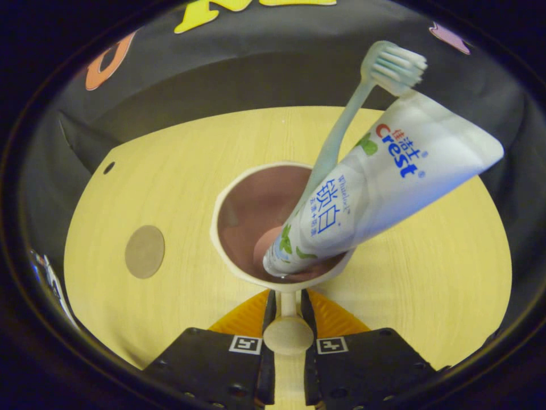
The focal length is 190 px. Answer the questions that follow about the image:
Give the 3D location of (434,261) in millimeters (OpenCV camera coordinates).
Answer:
(187, 74, 140)

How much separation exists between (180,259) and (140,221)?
0.117 m

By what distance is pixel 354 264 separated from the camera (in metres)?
0.163

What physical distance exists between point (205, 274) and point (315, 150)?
243 millimetres

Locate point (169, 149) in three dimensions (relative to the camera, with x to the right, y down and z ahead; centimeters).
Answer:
(-22.4, -13.4, 32.9)

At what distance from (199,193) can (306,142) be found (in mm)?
186

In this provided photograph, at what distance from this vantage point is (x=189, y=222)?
21.8cm

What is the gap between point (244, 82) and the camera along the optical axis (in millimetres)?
331

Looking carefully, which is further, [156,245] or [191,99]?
[191,99]

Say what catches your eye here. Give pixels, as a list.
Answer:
- white plastic toothpaste tube (381, 177)

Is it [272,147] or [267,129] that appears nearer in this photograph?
[272,147]

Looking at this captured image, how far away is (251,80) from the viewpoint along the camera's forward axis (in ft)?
1.065

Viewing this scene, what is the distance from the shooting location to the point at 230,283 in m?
0.169

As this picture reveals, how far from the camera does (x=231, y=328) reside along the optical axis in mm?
69

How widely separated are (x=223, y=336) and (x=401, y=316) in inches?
7.01

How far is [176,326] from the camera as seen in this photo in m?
0.144

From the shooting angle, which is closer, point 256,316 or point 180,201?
point 256,316

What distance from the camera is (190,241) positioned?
0.202 m
